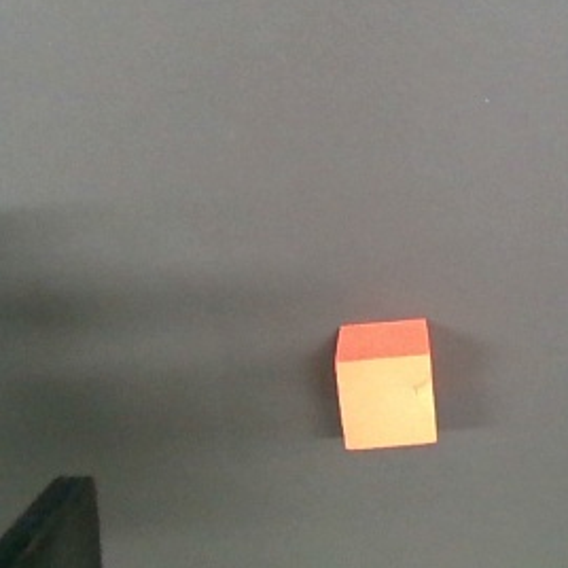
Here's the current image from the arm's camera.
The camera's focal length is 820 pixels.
Question: Tell me if the orange block would slide into a 8.1 cm opening without touching the sides. True or false?
Answer: True.

Question: What's the distance from my viewpoint to the orange block?
Answer: 52.0 cm.

